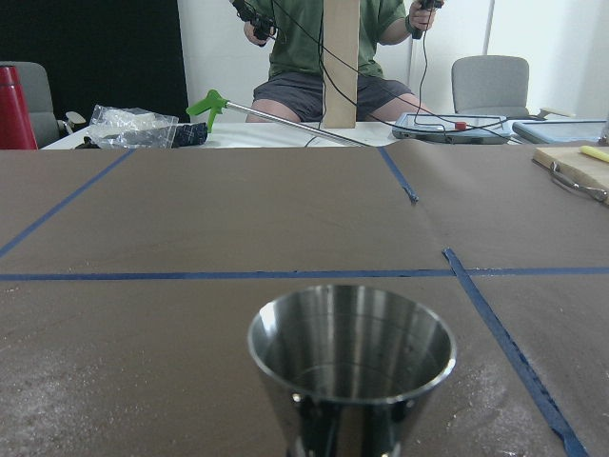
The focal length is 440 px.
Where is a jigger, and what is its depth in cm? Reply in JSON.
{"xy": [352, 359], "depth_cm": 21.5}
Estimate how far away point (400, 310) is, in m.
0.21
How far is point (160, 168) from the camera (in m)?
0.63
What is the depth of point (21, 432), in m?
0.23
